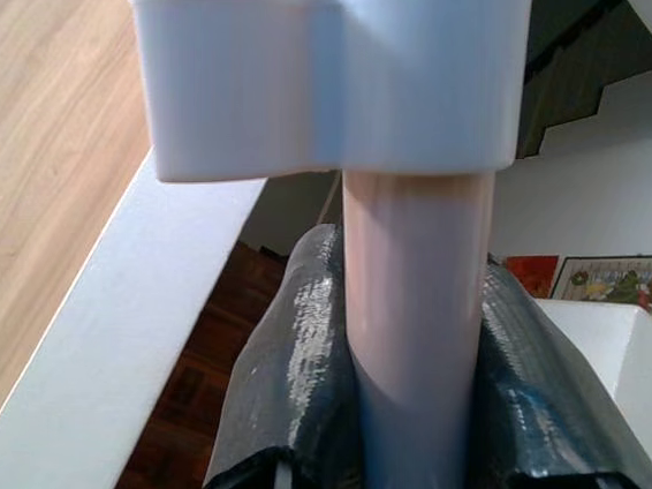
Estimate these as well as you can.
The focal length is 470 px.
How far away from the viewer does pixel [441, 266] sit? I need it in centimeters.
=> 5.5
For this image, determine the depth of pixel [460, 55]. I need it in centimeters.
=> 5.9
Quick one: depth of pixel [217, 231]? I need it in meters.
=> 0.589
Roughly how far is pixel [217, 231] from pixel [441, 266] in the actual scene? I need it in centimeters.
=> 55.6
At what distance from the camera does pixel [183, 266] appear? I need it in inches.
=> 22.2
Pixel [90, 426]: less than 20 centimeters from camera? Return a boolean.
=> False
